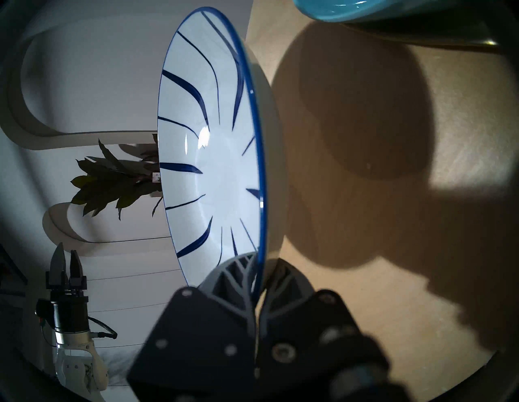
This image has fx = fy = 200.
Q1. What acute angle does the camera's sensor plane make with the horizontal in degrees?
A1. 68

